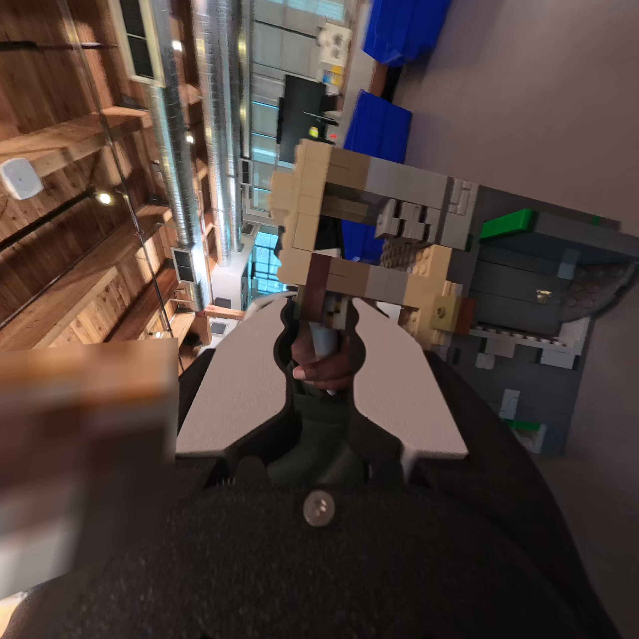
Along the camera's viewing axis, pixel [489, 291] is 14.0 cm out.
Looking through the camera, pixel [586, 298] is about 13.8 cm away.
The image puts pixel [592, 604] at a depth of 4.2 cm.
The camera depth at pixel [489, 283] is 13.9 cm.
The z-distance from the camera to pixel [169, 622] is 3.8 cm.
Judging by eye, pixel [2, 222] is 232.8 cm from the camera.
